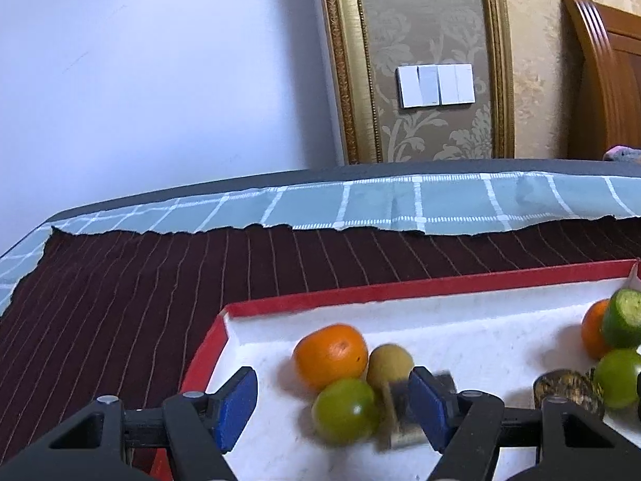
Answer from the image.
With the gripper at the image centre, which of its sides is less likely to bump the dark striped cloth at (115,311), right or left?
right
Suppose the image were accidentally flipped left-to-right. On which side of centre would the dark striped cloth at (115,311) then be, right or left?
right
